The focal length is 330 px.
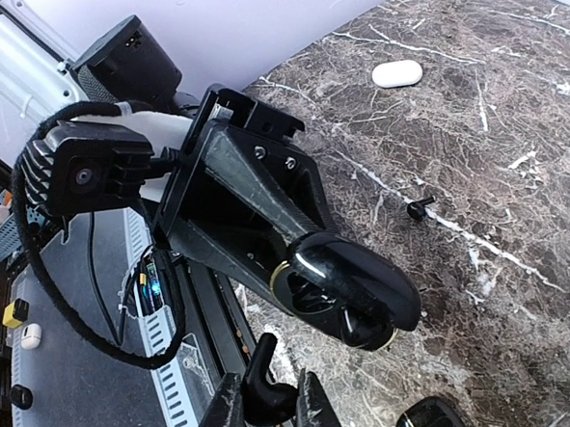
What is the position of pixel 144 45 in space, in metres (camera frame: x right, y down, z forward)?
(-0.088, -0.107, 0.179)

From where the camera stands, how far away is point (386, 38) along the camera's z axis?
0.470m

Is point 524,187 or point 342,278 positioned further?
point 524,187

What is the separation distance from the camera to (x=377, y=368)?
23.6 centimetres

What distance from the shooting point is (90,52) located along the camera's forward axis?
0.182 meters

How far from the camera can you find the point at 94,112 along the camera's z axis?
122 millimetres

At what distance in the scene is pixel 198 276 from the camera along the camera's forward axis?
0.362 metres

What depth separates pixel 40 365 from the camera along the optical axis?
15.46 inches

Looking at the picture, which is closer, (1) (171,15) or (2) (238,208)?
(2) (238,208)

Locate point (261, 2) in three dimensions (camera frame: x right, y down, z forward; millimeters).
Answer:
(-37, -377, 508)

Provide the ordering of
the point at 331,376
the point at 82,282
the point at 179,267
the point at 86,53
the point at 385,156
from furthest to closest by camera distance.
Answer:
the point at 82,282, the point at 179,267, the point at 385,156, the point at 331,376, the point at 86,53

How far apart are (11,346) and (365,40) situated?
2.846 ft

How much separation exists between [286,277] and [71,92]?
0.768 feet

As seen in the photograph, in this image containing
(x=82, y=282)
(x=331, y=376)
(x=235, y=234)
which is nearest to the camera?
(x=235, y=234)

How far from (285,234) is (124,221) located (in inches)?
17.10

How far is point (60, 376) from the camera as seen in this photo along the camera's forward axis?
36.2cm

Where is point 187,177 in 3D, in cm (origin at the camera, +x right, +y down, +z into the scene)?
(-4.9, -1.8, 16.0)

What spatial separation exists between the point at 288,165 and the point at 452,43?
407mm

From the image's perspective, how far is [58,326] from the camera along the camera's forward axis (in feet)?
1.380

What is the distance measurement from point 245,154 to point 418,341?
20.0cm

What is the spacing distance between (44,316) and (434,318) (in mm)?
588

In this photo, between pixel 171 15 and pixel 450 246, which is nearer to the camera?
pixel 450 246

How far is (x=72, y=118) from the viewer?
0.376ft
